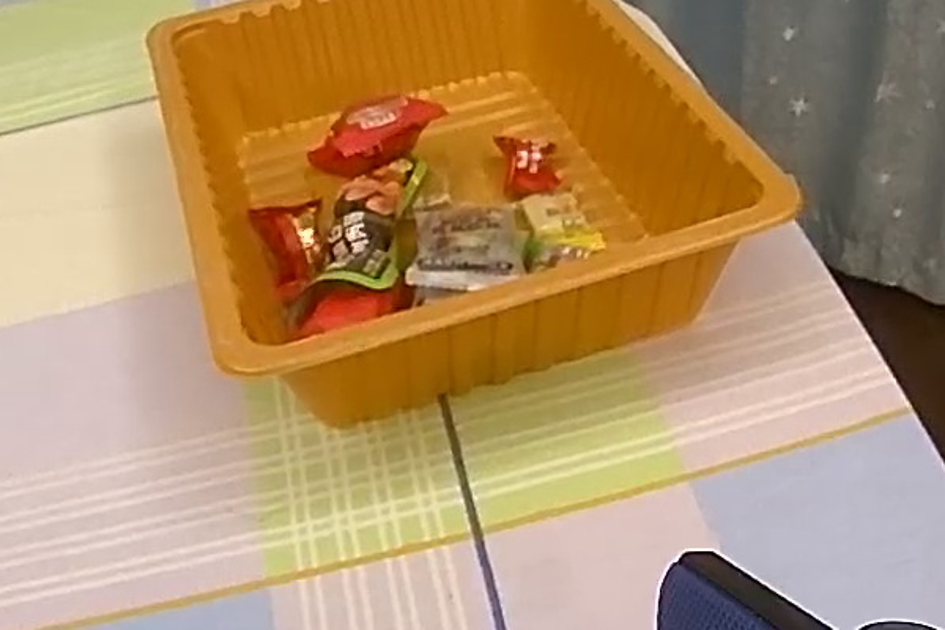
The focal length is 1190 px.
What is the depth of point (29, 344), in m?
0.508
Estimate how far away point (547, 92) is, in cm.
58.7
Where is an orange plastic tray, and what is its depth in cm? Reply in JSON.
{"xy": [504, 35], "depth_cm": 60.5}
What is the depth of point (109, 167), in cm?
61.0
